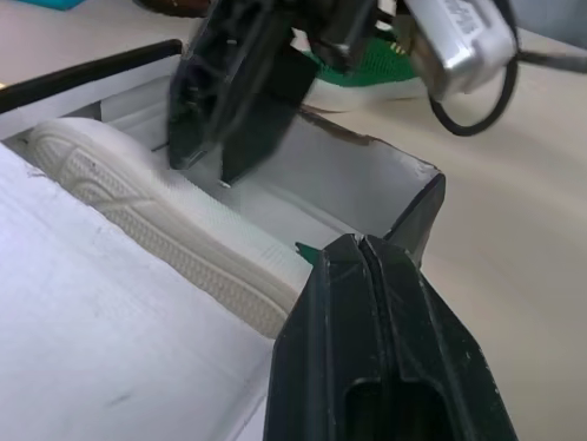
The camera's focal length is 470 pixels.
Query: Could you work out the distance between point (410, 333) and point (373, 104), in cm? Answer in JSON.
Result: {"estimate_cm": 33.3}
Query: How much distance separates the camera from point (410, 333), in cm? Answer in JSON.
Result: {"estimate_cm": 6.3}
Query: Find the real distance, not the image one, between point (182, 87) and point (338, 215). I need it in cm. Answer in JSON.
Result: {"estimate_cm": 10.5}
